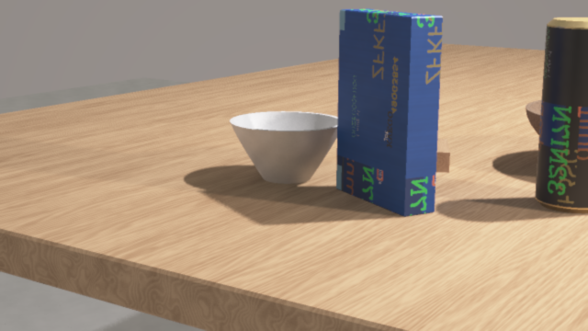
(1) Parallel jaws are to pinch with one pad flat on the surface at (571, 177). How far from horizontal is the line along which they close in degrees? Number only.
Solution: 0
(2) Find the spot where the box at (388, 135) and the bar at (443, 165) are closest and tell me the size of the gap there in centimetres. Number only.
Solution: 7.8
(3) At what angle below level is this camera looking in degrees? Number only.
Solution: 13
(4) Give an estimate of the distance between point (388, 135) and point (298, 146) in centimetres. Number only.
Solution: 8.6
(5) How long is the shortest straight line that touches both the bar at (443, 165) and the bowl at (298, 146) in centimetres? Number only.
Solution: 8.5
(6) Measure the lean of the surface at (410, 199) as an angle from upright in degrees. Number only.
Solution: 0
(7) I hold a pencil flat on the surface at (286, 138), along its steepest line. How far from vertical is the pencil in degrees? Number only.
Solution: 25
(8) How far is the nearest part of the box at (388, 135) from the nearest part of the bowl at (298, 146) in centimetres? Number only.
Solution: 0.6
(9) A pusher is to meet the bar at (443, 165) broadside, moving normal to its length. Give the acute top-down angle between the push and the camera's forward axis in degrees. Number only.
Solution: 83
